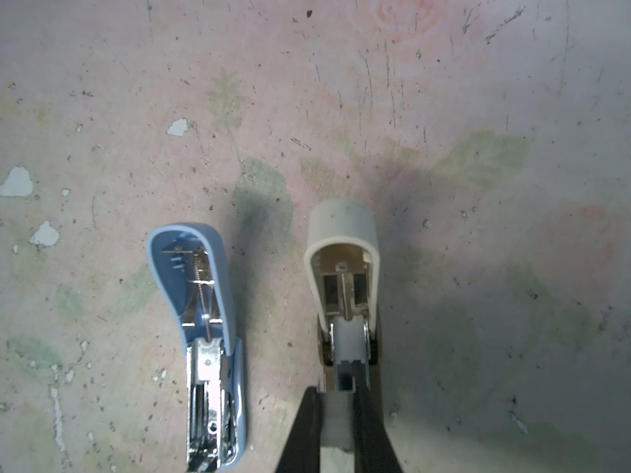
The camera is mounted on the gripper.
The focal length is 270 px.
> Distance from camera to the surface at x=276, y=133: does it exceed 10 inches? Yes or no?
no
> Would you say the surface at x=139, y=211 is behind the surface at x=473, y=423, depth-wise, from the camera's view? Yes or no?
yes
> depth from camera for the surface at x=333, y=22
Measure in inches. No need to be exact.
about 6 inches
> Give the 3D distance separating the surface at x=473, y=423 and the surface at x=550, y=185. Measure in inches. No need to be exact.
about 5 inches
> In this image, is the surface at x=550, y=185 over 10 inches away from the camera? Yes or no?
no
